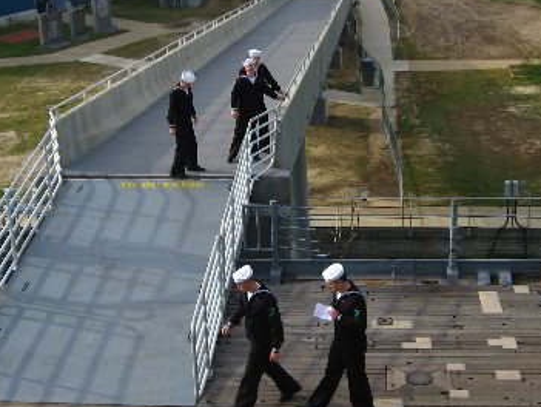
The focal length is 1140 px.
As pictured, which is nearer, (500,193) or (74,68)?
(500,193)

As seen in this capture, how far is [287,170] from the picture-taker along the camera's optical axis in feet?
55.0

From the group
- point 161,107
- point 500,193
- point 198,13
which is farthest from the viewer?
point 198,13

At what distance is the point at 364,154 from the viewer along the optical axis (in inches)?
1204

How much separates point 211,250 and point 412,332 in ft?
9.53

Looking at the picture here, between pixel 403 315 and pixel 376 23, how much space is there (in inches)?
1356

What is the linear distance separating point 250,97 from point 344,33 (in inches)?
1030

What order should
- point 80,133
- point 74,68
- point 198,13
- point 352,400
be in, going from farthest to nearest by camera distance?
1. point 198,13
2. point 74,68
3. point 80,133
4. point 352,400

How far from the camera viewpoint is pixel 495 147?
30.5 meters

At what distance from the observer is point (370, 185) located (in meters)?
27.9

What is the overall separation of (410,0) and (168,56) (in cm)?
2920

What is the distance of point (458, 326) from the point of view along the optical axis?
13.2m

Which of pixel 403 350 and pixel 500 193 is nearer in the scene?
pixel 403 350

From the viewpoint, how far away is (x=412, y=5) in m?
49.8

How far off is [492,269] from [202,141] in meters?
6.38

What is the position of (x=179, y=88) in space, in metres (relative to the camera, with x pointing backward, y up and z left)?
(-15.93, 1.61, 1.27)

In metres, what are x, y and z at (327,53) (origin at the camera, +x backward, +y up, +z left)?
(-28.40, 3.75, -1.42)

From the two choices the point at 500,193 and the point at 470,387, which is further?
the point at 500,193

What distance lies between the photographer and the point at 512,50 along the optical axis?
1646 inches

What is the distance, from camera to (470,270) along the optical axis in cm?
1443

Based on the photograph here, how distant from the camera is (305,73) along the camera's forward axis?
21518 mm

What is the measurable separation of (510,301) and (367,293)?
5.65ft

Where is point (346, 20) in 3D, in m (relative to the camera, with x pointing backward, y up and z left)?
(-39.04, 6.27, -2.59)
